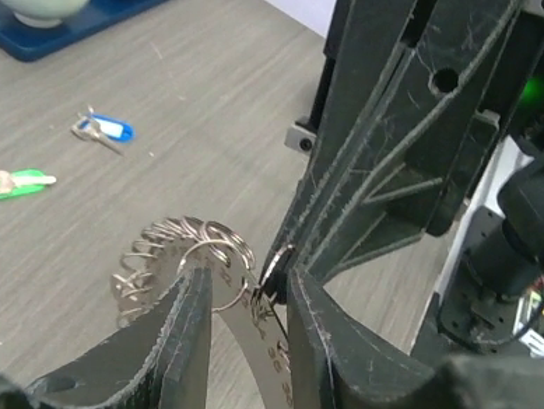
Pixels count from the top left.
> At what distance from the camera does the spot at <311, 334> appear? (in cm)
Around 9.6 centimeters.
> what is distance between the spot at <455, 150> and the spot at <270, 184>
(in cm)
Around 35.1 centimeters.
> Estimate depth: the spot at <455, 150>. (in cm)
Around 19.4 centimeters.
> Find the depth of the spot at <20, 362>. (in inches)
Around 13.6 inches.
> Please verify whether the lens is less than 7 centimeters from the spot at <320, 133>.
No.
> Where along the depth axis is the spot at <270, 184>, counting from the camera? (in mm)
Around 538 millimeters.
